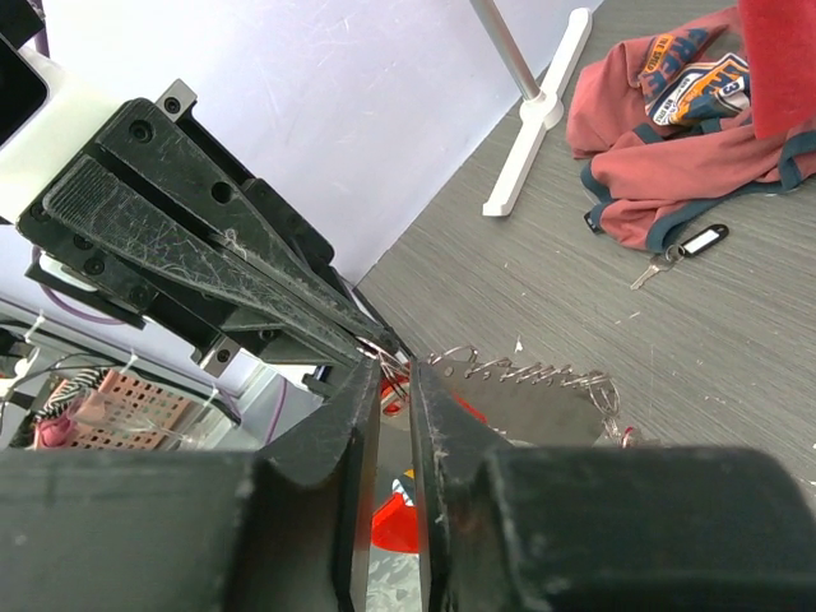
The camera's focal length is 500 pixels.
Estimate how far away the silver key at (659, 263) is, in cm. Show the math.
Actual size: about 4.7 cm
Endpoints: (639, 276), (681, 250)
Size in pixels = sqrt((681 - 639)^2 + (276 - 250)^2) = 49 px
Distance from the camera = focal length * actual size / size in pixels = 500 * 4.7 / 49 = 48.0 cm
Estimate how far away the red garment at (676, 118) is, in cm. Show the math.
Actual size: about 19.3 cm
Endpoints: (638, 38), (716, 203)
Size in pixels = sqrt((716 - 638)^2 + (203 - 38)^2) = 183 px
Distance from the camera = focal length * actual size / size in pixels = 500 * 19.3 / 183 = 52.7 cm
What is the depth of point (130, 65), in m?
0.597
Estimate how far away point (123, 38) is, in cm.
58.2
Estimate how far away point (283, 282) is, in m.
0.167
